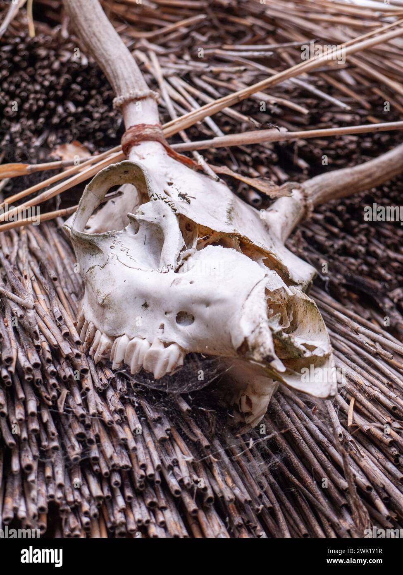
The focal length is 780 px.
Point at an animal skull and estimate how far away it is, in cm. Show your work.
Position in the image: (196, 285)
Edges: (84, 195), (335, 391)
Size in pixels = √((335 - 84)² + (391 - 195)²) = 318 px
True size ≈ 22.0 cm
Distance = focal length · true size / size in pixels = 780 · 22.0 / 318 = 54.0 cm
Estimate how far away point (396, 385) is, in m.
0.627
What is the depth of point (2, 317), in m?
0.574
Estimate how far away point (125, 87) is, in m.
0.739
